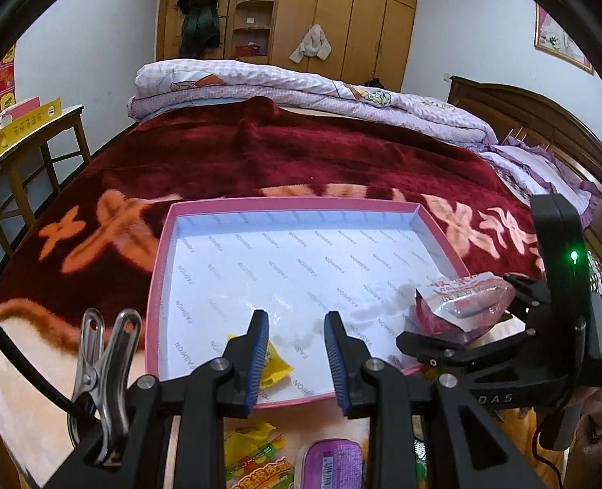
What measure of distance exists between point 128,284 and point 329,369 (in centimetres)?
18.0

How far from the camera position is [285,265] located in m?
0.217

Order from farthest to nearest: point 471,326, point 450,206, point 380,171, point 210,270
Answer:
1. point 380,171
2. point 450,206
3. point 210,270
4. point 471,326

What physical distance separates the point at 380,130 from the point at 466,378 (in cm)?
68.4

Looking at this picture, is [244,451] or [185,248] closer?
[244,451]

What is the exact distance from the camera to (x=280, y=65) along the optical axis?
2.120 metres

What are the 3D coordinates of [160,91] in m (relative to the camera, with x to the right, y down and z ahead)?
(-0.537, -0.602, 0.697)

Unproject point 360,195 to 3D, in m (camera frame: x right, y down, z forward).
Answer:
(0.074, -0.062, 0.298)

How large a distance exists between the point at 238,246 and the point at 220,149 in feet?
0.863

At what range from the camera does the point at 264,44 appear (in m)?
2.120

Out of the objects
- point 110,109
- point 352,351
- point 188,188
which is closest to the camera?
point 352,351

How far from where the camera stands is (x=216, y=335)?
162 millimetres

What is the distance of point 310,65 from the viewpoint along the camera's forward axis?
7.103 feet

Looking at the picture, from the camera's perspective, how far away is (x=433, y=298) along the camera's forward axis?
149 mm

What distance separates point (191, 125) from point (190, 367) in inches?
23.07

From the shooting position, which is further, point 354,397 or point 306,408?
point 306,408

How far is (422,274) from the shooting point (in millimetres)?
238

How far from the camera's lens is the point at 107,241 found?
194mm

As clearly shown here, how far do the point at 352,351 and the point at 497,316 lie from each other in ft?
0.423

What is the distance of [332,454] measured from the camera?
0.312 feet

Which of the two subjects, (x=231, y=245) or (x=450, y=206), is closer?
(x=231, y=245)

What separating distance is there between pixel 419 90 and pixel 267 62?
1708mm

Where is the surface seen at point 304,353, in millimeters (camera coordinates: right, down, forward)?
(3, 78, 164)
